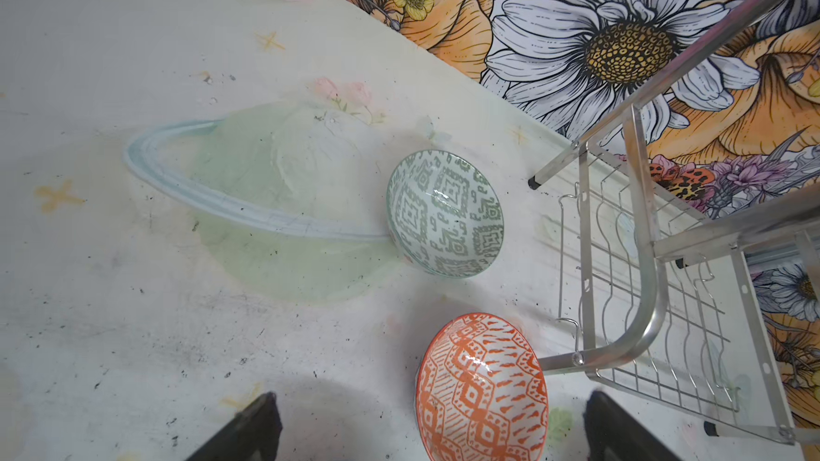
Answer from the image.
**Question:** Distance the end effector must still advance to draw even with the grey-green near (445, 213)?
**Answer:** 24.6 centimeters more.

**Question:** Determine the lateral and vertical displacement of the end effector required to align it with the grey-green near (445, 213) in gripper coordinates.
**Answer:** It's 1.7 centimeters right and 4.3 centimeters down.

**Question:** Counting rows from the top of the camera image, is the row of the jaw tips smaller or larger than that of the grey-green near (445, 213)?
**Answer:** The row number is larger for the jaw tips.

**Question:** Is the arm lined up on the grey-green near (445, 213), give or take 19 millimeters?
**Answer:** no

